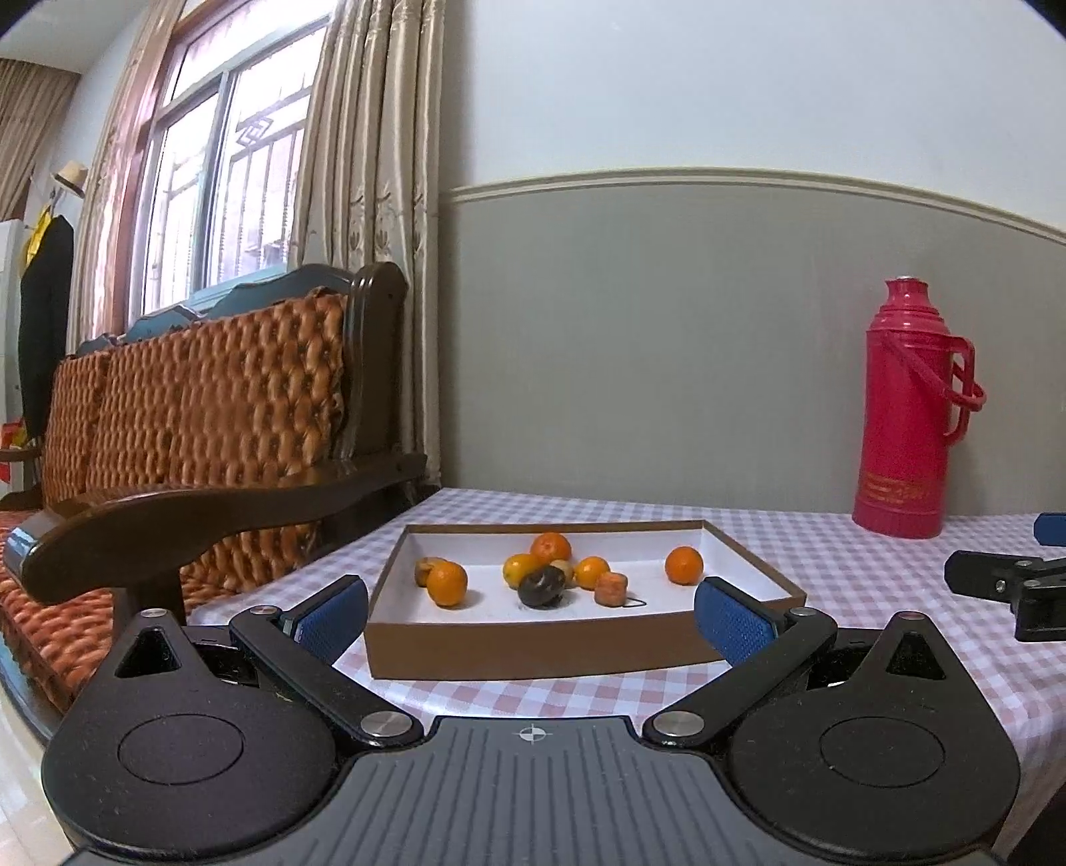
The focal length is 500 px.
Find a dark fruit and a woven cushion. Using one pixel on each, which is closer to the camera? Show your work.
Dark fruit: pixel (541, 587), depth ~ 41.2 cm
Woven cushion: pixel (260, 401), depth ~ 76.4 cm
Compare the depths: 41.2 < 76.4
Answer: dark fruit
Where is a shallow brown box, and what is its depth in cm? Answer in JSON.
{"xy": [486, 639], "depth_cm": 30.4}
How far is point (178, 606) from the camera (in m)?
0.374
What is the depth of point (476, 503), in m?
0.765
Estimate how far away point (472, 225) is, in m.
0.830
